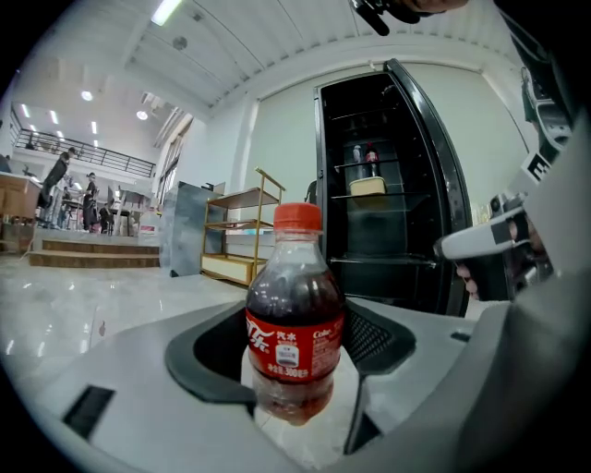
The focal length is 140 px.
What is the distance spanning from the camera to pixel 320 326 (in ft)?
0.253

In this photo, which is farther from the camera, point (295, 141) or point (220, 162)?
point (220, 162)

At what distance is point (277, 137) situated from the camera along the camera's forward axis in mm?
1507

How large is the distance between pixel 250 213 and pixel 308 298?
1.533 m

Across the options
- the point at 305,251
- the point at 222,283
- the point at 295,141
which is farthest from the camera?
the point at 295,141

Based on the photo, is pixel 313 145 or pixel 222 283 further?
pixel 313 145

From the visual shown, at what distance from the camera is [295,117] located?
4.635ft

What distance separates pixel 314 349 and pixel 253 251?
4.053 ft

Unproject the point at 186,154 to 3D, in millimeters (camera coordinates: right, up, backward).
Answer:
(-2402, 1783, -2458)

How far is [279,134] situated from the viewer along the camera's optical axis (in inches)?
59.09

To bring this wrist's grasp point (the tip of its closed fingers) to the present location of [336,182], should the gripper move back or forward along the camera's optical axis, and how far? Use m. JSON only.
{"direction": "forward", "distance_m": 0.407}

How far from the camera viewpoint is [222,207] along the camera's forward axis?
1.367 metres

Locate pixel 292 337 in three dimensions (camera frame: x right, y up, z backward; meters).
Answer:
(0.000, -0.064, -0.074)

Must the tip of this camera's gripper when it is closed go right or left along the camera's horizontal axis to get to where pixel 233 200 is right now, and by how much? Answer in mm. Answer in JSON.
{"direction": "left", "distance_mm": 526}

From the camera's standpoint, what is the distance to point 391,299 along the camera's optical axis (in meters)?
0.339

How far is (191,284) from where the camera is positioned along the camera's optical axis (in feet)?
2.849

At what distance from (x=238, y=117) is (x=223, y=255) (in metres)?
1.963

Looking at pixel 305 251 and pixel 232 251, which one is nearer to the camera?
pixel 305 251

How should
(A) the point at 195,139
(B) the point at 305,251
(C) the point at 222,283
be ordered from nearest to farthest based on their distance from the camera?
(B) the point at 305,251, (C) the point at 222,283, (A) the point at 195,139

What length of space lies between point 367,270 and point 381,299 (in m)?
0.251

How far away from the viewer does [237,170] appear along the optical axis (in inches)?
62.06

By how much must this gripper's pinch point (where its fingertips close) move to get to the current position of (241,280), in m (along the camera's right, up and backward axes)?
(-0.351, -0.263, -0.775)

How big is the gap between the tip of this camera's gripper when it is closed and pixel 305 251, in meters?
0.043

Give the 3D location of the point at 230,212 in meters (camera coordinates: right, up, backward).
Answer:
(-0.683, 0.237, -1.456)

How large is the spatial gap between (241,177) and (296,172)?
0.741m

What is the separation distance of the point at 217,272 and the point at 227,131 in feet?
6.568

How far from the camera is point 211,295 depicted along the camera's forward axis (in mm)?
733
